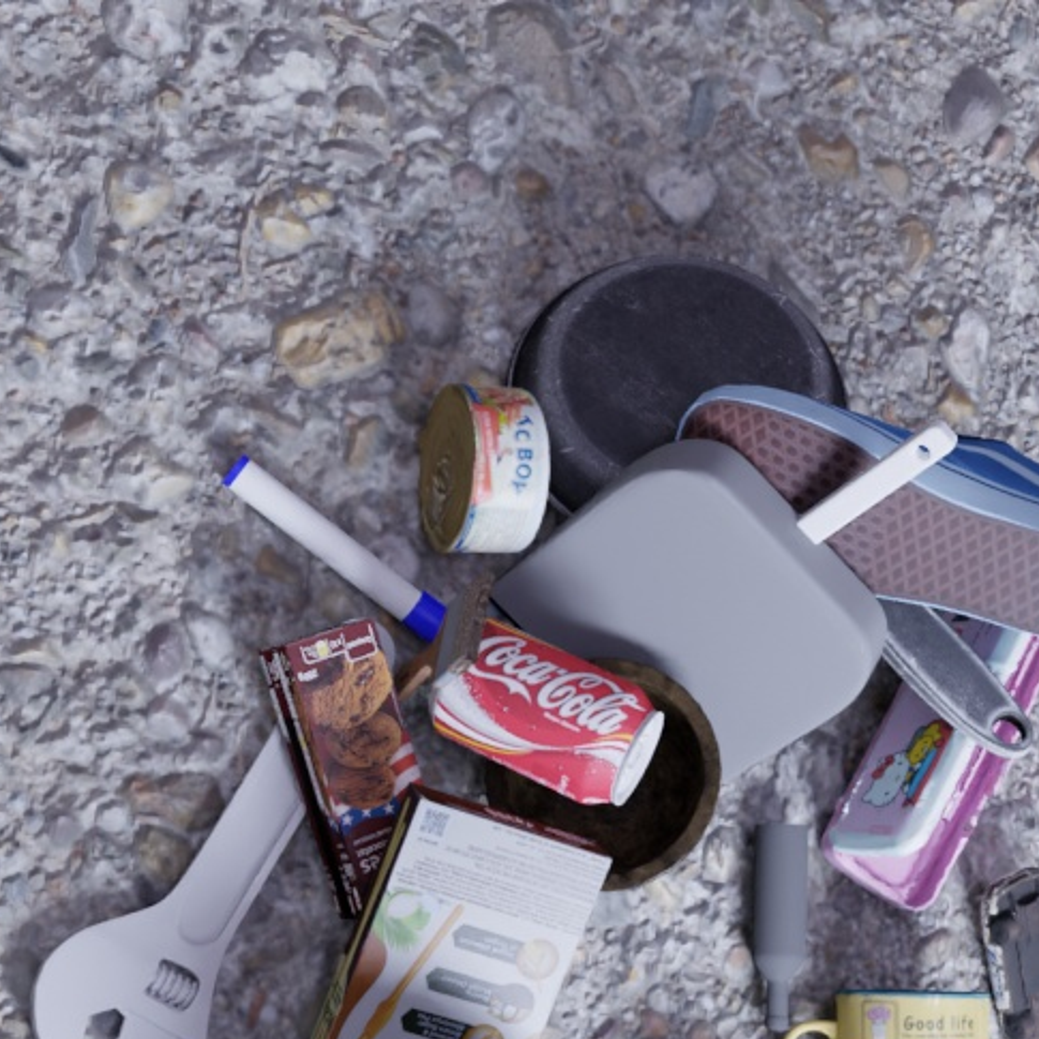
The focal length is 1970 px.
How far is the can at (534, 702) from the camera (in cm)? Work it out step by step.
Edge pixels: (439, 675), (644, 775)
Real span ~ 11.3 cm
Span in pixels = sqrt((644 - 439)**2 + (775 - 675)**2) = 228 px
Distance from the camera = focal length * real span / span in pixels = 1970 * 11.3 / 228 = 97.6 cm
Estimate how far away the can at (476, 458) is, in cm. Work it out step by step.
Edge pixels: (484, 386), (484, 554)
Real span ~ 8.6 cm
Span in pixels = 554 - 386 = 168 px
Distance from the camera = focal length * real span / span in pixels = 1970 * 8.6 / 168 = 100.8 cm
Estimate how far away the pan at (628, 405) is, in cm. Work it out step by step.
Edge pixels: (539, 312), (1027, 747)
Real span ~ 34.6 cm
Span in pixels = sqrt((1027 - 539)**2 + (747 - 312)**2) = 654 px
Distance from the camera = focal length * real span / span in pixels = 1970 * 34.6 / 654 = 104.2 cm
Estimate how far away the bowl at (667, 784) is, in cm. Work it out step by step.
Edge pixels: (516, 816), (667, 675)
Real span ~ 10.8 cm
Span in pixels = sqrt((667 - 516)**2 + (816 - 675)**2) = 207 px
Distance from the camera = focal length * real span / span in pixels = 1970 * 10.8 / 207 = 102.8 cm
